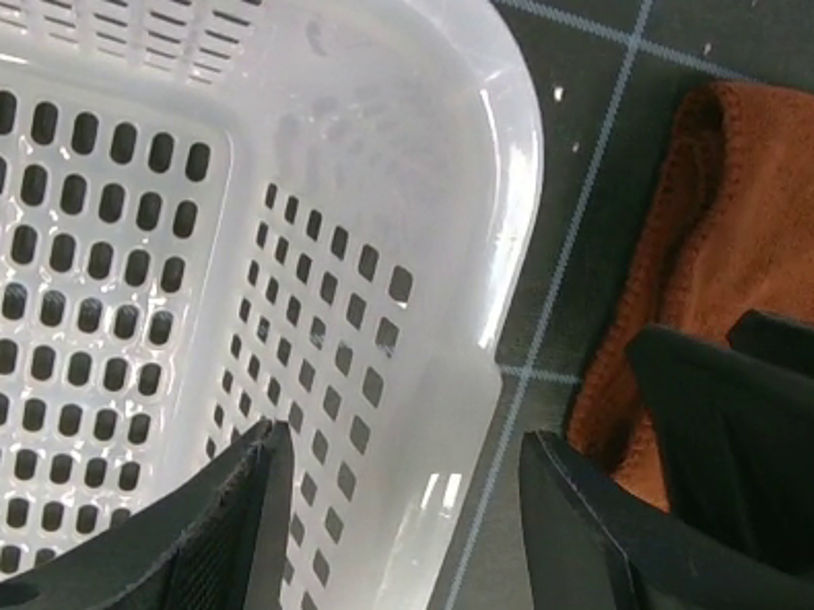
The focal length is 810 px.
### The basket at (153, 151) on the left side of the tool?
Yes

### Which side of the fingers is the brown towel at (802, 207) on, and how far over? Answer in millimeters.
Right 128 mm

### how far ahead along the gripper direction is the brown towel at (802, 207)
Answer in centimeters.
12.0 cm

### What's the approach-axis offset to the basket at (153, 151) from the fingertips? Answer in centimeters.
9.5 cm

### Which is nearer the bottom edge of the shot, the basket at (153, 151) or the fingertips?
The fingertips

